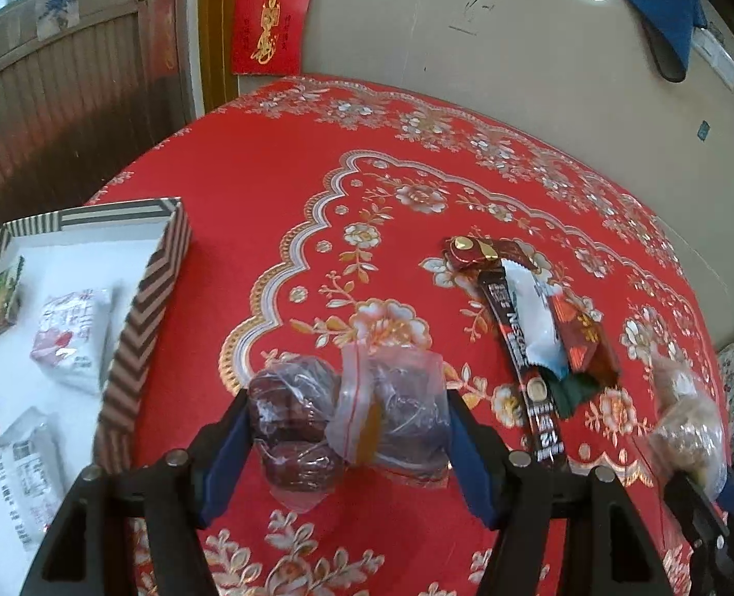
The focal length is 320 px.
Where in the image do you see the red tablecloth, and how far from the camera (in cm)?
[269, 173], 26.5 cm

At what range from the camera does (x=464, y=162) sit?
1.132ft

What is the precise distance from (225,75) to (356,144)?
0.481m

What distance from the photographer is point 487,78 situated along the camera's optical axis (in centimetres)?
45.6

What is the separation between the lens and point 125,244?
7.31 inches

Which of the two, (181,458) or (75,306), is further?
(75,306)

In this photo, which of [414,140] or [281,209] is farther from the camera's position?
[414,140]

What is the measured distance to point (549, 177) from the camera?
39.1 centimetres

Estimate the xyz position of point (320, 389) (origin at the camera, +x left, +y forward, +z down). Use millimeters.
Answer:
(14, 95, 28)

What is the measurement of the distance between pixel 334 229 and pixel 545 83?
0.542 metres

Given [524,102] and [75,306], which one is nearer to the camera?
[75,306]

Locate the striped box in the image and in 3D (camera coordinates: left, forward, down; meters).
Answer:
[145, 312], at (0.116, 0.137, 0.007)

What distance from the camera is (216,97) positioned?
21.33 inches

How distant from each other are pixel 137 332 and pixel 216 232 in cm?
10.6

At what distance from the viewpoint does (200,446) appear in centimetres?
7.5

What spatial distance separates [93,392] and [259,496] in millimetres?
113

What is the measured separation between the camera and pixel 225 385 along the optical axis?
14.9 cm

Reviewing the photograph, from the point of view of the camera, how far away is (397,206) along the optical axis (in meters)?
0.261

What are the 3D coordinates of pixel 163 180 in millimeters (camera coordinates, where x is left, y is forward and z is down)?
(193, 244, -117)
